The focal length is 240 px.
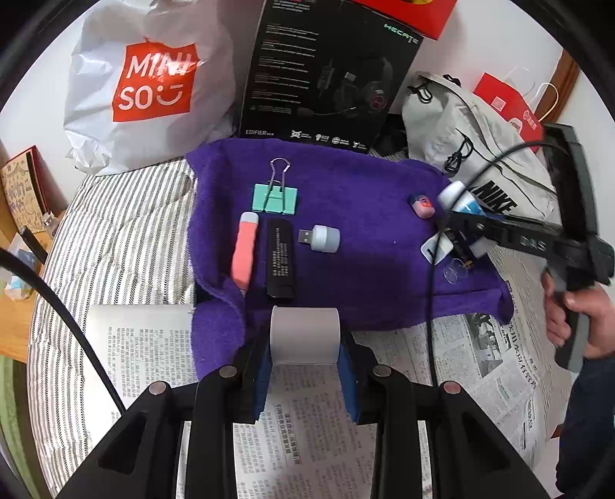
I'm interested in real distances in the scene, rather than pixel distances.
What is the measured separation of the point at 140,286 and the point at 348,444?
8.04 inches

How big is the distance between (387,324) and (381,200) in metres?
0.169

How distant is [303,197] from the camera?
0.817ft

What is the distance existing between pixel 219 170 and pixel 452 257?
0.292m

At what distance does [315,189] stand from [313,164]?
33mm

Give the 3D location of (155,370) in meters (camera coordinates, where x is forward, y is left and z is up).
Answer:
(0.130, 0.104, -0.072)

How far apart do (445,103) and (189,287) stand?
1.353 ft

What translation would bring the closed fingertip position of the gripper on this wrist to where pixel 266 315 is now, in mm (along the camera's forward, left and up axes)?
(7, 22, 6)

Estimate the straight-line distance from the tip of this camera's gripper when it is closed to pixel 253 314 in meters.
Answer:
0.031

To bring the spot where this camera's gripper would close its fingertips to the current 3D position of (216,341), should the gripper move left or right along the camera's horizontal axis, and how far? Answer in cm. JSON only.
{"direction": "left", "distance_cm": 4.9}

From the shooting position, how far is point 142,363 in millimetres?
128

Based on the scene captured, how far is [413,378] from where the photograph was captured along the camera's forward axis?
0.173 metres

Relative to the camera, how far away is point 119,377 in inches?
4.57

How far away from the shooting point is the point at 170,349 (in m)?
0.141

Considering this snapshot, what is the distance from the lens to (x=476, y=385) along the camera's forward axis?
7.05 inches

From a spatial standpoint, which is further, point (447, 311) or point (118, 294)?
point (447, 311)

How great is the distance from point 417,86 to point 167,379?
501 mm

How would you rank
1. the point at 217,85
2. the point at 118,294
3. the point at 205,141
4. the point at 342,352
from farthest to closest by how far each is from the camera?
1. the point at 205,141
2. the point at 217,85
3. the point at 118,294
4. the point at 342,352

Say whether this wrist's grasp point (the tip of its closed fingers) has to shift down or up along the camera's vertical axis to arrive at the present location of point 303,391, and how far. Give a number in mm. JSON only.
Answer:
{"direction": "down", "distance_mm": 54}

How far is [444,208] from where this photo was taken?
20.3 centimetres

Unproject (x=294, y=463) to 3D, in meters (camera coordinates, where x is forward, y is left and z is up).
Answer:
(0.120, 0.006, -0.135)

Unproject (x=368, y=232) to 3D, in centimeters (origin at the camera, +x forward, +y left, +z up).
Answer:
(24.4, -6.9, 3.7)

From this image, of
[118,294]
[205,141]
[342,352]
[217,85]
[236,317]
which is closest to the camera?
[342,352]

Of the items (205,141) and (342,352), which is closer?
(342,352)

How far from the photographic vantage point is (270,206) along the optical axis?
0.221 meters

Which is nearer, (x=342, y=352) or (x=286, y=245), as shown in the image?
(x=342, y=352)

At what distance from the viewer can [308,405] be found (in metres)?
0.147
